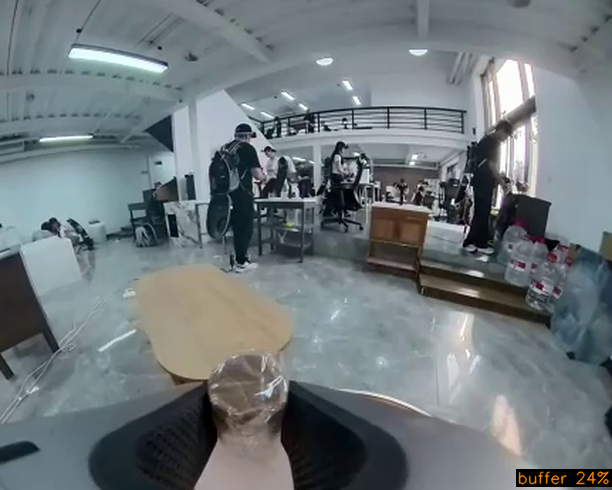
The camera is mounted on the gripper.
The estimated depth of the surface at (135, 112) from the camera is 368 cm.
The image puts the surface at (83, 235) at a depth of 330 cm.
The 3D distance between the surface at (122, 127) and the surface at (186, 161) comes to 238 cm.
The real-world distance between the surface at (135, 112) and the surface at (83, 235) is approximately 315 cm.
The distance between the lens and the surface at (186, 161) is 413 cm.
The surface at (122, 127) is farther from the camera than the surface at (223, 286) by 299 cm.
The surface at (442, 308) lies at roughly 188 cm from the camera.
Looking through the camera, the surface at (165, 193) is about 412 cm away.
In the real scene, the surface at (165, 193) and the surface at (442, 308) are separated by 519 cm, point to point.
